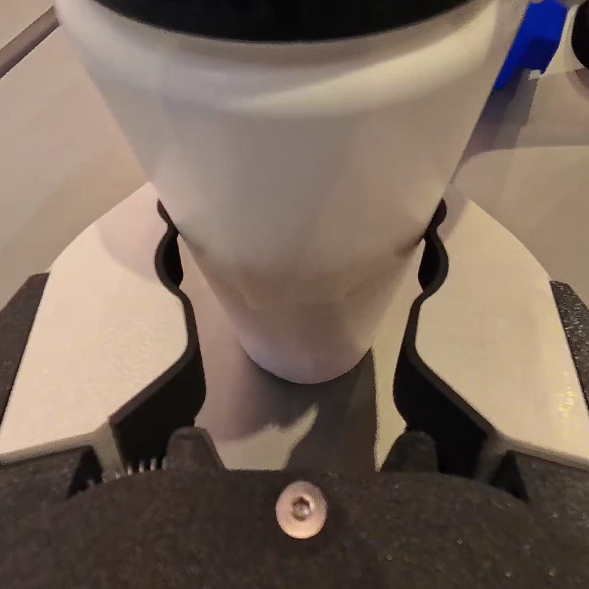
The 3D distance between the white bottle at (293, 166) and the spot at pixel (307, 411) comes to 17 centimetres.
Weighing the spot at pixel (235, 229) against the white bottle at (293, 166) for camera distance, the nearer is the white bottle at (293, 166).
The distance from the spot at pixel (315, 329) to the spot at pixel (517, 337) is 6 centimetres.
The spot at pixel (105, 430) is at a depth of 7 centimetres.
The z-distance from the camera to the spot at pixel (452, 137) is 7 centimetres.
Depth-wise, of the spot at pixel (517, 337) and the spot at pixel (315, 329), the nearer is the spot at pixel (517, 337).
